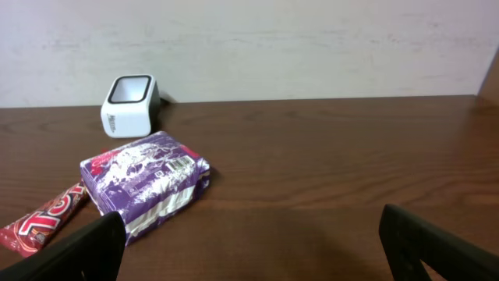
fingertip distance (the red-orange packet @ (26, 234)) (inches)	11.8
distance from fingertips to the purple-and-white packet @ (148, 176) (inches)	8.6
the barcode @ (182, 162) side-to-side offset (inches)	left by 3.1
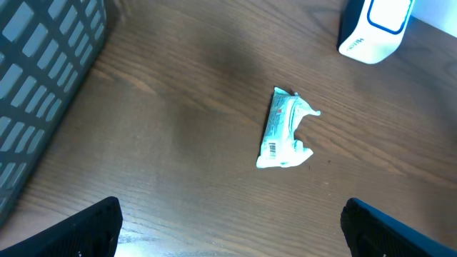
fingertip distance (the barcode @ (272, 145)) (inches)	9.8
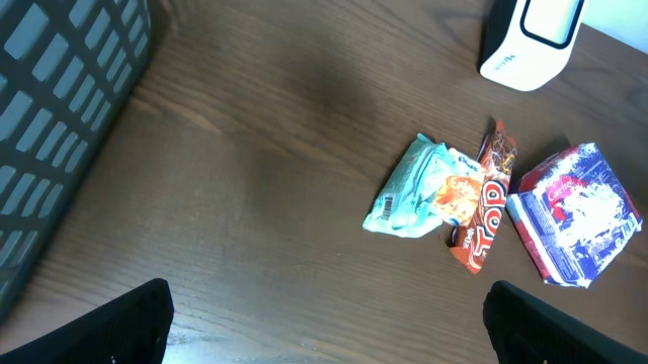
fingertip distance (the barcode @ (386, 215)) (inches)	9.4
